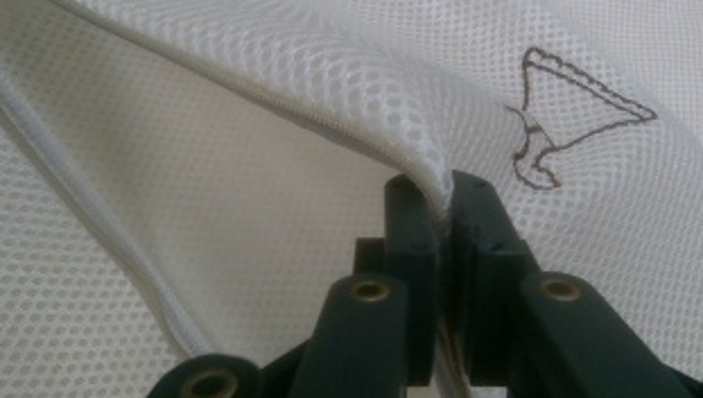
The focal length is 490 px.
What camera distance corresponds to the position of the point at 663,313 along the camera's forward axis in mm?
189

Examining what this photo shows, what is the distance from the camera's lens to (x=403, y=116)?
11.0 cm

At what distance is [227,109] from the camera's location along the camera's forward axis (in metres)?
0.20

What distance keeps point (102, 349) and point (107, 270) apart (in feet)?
0.08

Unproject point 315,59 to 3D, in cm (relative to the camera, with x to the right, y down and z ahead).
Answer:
(-0.9, -3.4, 11.9)

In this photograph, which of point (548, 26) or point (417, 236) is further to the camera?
point (548, 26)

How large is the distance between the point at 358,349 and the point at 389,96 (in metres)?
0.07

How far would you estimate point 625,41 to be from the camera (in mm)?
251

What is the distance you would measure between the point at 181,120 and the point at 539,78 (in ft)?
0.51

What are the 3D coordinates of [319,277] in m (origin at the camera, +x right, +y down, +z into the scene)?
(-0.011, 0.028, 0.181)

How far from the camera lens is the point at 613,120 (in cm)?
21.3

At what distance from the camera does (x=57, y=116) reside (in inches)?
7.41

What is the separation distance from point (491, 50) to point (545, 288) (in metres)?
0.17

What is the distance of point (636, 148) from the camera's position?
0.681ft

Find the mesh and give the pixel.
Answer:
[588,16]

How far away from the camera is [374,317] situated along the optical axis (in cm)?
6.8

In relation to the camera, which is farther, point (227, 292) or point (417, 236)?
point (227, 292)
